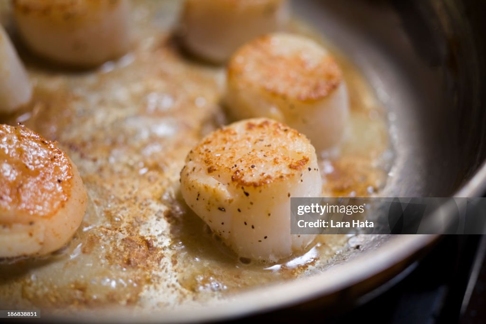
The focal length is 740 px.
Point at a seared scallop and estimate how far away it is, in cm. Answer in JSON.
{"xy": [251, 185], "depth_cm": 20.7}
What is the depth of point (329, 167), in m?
0.250
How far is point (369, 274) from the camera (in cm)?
18.0
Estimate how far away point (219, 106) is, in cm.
27.1
